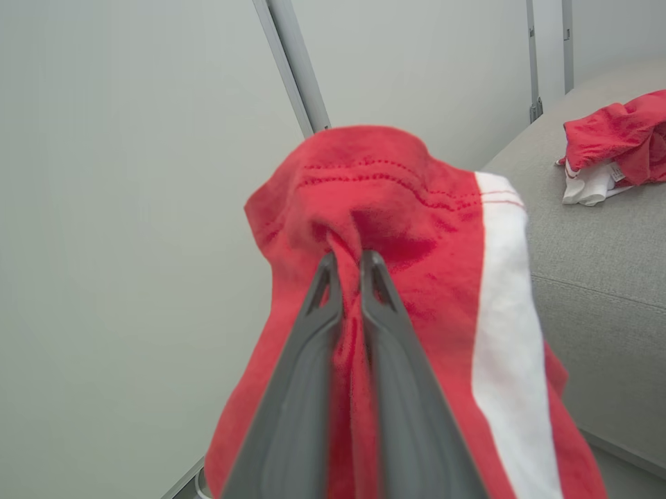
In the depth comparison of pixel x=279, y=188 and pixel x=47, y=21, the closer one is pixel x=279, y=188.
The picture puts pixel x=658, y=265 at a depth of 315 mm.
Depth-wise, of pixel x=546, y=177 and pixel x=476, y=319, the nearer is pixel x=476, y=319.
